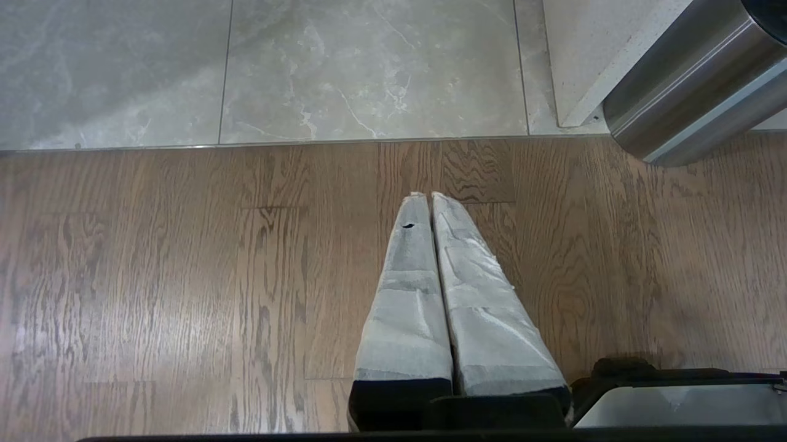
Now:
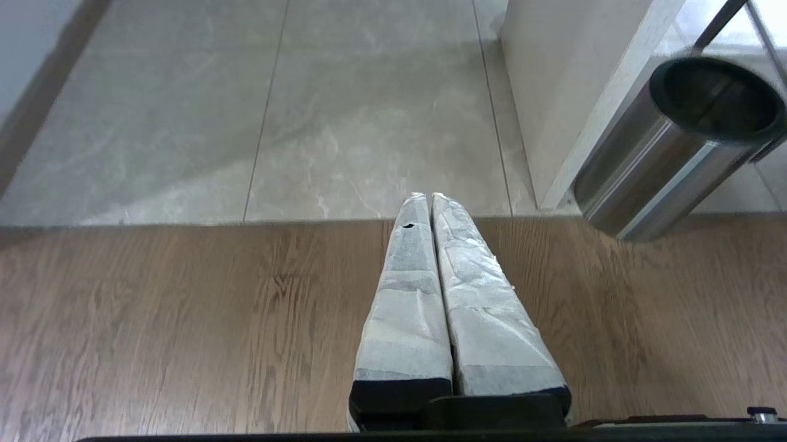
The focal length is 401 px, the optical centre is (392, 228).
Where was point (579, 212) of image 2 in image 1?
[607, 131]
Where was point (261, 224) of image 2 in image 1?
[239, 147]
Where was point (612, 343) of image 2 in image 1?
[627, 280]
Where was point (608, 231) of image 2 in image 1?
[636, 153]
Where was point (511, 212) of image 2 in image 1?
[528, 131]
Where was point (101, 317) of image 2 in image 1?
[74, 255]
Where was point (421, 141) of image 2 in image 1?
[424, 39]
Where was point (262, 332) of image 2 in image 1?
[251, 270]
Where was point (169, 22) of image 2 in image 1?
out of view
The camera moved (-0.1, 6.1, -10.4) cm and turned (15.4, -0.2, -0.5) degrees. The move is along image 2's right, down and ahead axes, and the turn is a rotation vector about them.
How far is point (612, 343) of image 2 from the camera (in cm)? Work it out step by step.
Same point in image 1: (627, 280)
Lens distortion: small
Corrected for the turn = (627, 280) rotated by (-15.4, 0.2, 0.5) degrees = (646, 399)
Disparity in y = 399 - 343 = 56 px
Pixels from centre = 399 - 228 = 171 px
Depth = (focal length * move down - pixels from centre * move ahead) / disparity = (401 * 6.1 - 171 * (-10.4)) / 56 = (2446.1 - (-1778.4)) / 56 = 4224.5 / 56 = 75.4 cm
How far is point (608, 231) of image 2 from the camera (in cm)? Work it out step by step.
Same point in image 1: (636, 153)
Lens distortion: small
Corrected for the turn = (636, 153) rotated by (-15.4, 0.2, 0.5) degrees = (635, 264)
Disparity in y = 264 - 231 = 33 px
Pixels from centre = 264 - 228 = 36 px
Depth = (focal length * move down - pixels from centre * move ahead) / disparity = (401 * 6.1 - 36 * (-10.4)) / 33 = (2446.1 - (-374.4)) / 33 = 2820.5 / 33 = 85.5 cm
